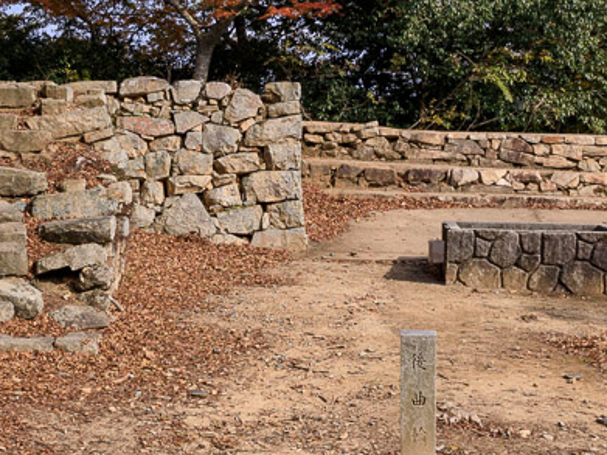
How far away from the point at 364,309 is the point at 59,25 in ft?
29.1

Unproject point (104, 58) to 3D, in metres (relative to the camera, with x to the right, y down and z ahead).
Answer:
(-3.16, -2.70, 15.24)

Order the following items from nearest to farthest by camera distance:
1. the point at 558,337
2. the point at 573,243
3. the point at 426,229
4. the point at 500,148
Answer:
the point at 558,337
the point at 573,243
the point at 426,229
the point at 500,148

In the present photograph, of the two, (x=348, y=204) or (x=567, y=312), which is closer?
(x=567, y=312)

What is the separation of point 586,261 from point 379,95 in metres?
7.08

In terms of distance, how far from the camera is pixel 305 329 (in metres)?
7.83

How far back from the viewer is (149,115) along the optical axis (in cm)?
1071

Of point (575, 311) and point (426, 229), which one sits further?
point (426, 229)

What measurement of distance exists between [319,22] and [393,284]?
6944 millimetres

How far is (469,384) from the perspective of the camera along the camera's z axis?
659 centimetres

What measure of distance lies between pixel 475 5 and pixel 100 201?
8.02 m

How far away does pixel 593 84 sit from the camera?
15551 millimetres

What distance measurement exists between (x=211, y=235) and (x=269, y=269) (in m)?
1.15

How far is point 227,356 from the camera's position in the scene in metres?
7.02

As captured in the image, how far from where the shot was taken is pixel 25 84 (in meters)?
10.2

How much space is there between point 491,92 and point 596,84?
5.82 feet

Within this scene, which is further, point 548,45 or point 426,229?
point 548,45

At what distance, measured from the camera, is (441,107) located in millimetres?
15587

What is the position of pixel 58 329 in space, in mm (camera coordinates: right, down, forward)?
(-1766, 733, 6995)

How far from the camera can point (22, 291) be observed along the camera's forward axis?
7193mm

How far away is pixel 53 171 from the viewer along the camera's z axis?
938 cm

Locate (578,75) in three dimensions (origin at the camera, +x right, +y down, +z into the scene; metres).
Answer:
(4.35, -2.42, 15.41)

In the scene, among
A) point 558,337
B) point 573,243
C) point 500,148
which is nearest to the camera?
point 558,337
